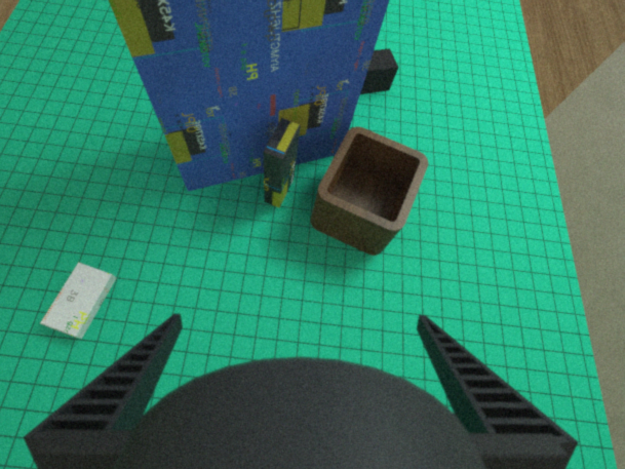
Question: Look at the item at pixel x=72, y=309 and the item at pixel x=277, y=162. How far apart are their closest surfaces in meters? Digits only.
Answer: 0.148

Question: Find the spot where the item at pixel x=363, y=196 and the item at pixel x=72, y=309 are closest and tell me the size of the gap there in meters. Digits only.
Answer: 0.180

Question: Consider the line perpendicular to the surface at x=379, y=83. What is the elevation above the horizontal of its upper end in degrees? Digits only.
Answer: 0

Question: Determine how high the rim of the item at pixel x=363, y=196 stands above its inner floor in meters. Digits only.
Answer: 0.050

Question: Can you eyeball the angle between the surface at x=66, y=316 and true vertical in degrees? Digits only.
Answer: 90

